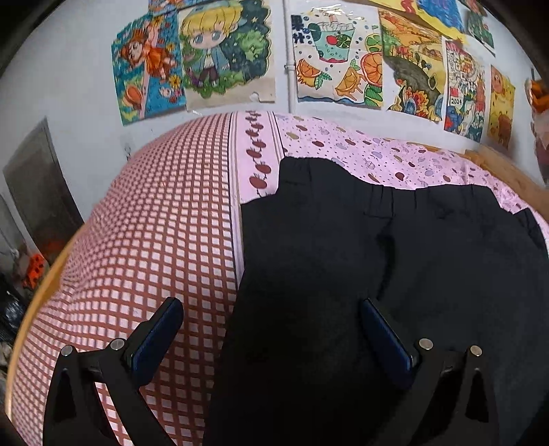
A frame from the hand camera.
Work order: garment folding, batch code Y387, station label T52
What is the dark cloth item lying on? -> A padded surface covered in patterned fabric
What is the distance between the camera and the red-and-white checked sheet at (x=154, y=240)? A rough figure will do. -> 146 millimetres
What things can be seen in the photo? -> Black cloth item, patterned fabric, colorful pictures, gripper jaws
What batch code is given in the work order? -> Y387
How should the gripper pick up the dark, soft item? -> Pinch a fold of the fabric and lift gently
